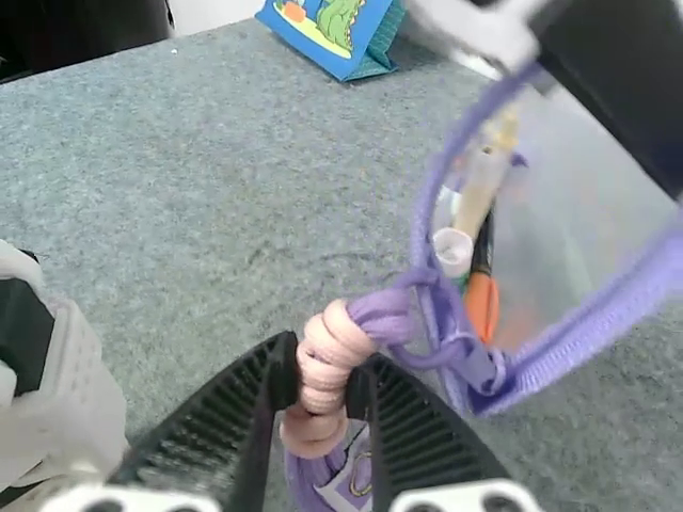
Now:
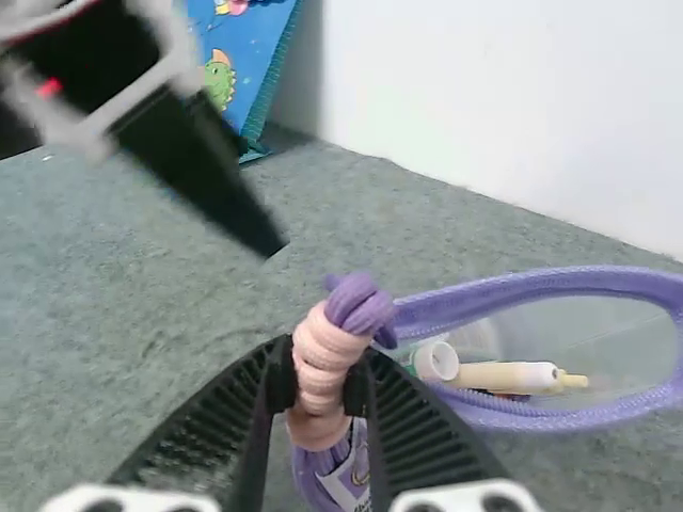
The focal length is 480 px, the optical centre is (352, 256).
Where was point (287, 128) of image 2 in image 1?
[418, 44]
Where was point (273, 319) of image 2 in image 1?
[381, 247]
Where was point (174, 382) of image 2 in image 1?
[276, 293]
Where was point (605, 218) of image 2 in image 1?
out of view
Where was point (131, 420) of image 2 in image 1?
[232, 323]
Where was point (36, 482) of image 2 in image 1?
[143, 361]
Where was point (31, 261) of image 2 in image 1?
[154, 152]
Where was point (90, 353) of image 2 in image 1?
[200, 250]
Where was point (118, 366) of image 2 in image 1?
[225, 267]
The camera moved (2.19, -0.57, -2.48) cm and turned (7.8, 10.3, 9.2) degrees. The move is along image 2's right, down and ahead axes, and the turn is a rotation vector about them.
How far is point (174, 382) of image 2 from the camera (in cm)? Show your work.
Match in image 1: (276, 293)
Lens distortion: small
With the camera's turn undone = (276, 293) rotated by (-7.8, -10.3, -9.2) degrees = (194, 383)
Disparity in x = 194 − 174 = 20 px
Pixels from centre = 194 − 352 = -158 px
Depth = (focal length × move right − pixels from centre × move ahead) / disparity = (480 × 2.19 − (-158) × (-2.48)) / 20 = (1051.2 − 391.84) / 20 = 659.36 / 20 = 33.0 cm
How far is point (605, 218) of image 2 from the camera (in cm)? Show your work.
Match in image 1: out of view, so can't triangulate
Depth by eye ≈ 49.0 cm
